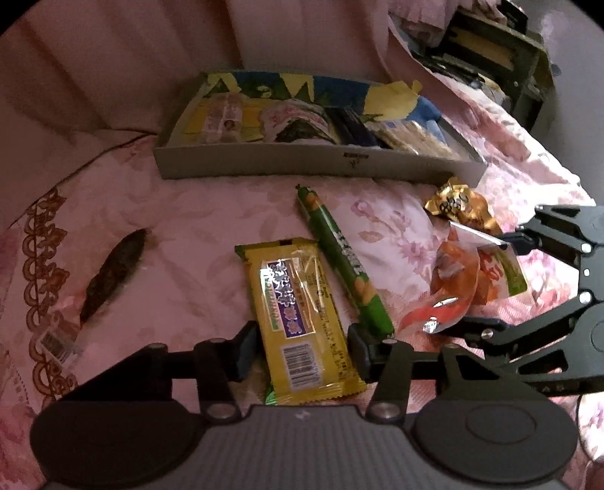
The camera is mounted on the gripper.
Between the surface at (308, 218) and the surface at (131, 96), the nearer to the camera turns out to be the surface at (308, 218).
Of the pair the grey tray at (321, 164) and the surface at (125, 248), the one farther out is the grey tray at (321, 164).
The surface at (282, 398) sits 12.5 centimeters from the camera.
The surface at (338, 373) appears at a camera distance of 13.5 centimeters.
From the viewpoint of this photo, the surface at (75, 225) is 18.2 centimeters away.
From where the picture was taken, the surface at (323, 39) is about 34.7 centimeters away.
